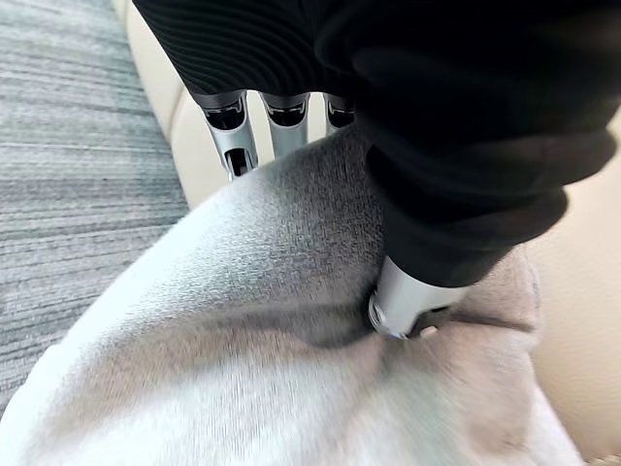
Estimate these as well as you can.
Query: Estimate how far from the lens pixel (412, 367) is. Use a full sentence.
Result: The image puts pixel (412, 367) at a depth of 100 mm.
Query: Estimate how far from the lens pixel (236, 437) is. Use a full sentence.
Result: The image puts pixel (236, 437) at a depth of 85 mm.
Query: Estimate how far from the lens pixel (57, 191) is. Use a full sentence.
Result: The image puts pixel (57, 191) at a depth of 348 mm.
Query: Estimate how far from the lens pixel (378, 332) is. Use a full sentence.
Result: The image puts pixel (378, 332) at a depth of 102 mm.
Query: Estimate how far from the lens pixel (17, 440) is. Use a full sentence.
Result: The image puts pixel (17, 440) at a depth of 79 mm.
